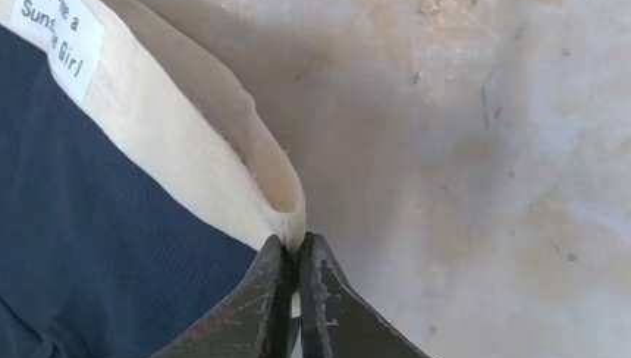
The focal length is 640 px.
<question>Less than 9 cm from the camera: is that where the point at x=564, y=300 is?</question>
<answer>no</answer>
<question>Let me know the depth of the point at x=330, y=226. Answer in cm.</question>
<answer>21.2 cm</answer>
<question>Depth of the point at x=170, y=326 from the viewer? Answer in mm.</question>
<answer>232 mm</answer>
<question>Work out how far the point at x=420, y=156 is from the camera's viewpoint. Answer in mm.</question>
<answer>194 mm</answer>
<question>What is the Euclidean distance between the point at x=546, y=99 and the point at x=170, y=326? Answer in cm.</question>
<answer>15.0 cm</answer>
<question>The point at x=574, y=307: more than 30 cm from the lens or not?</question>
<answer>no</answer>
